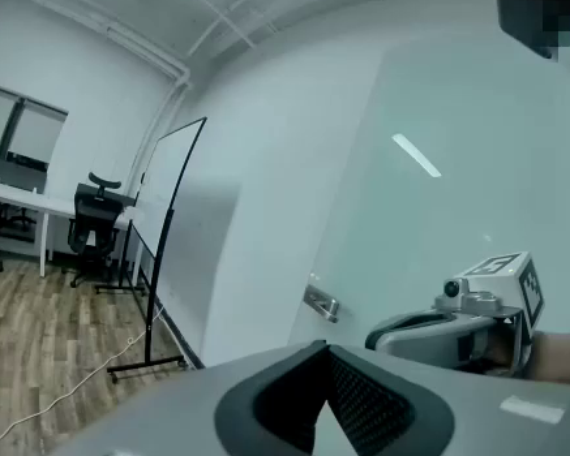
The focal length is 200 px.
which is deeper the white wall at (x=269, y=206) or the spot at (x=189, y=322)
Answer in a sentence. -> Between the white wall at (x=269, y=206) and the spot at (x=189, y=322), the object deeper in the scene is the spot at (x=189, y=322).
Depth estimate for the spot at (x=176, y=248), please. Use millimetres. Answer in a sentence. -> The distance between the lens and the spot at (x=176, y=248) is 1797 mm.
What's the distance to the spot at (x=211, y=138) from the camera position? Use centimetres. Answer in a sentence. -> Looking through the camera, the spot at (x=211, y=138) is about 185.8 cm away.
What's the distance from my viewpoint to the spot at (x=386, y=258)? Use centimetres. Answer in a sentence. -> The camera sees the spot at (x=386, y=258) at a depth of 58.3 cm.
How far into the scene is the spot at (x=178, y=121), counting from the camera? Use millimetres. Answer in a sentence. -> Seen from the camera, the spot at (x=178, y=121) lies at a depth of 2544 mm.
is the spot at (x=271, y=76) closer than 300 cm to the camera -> yes
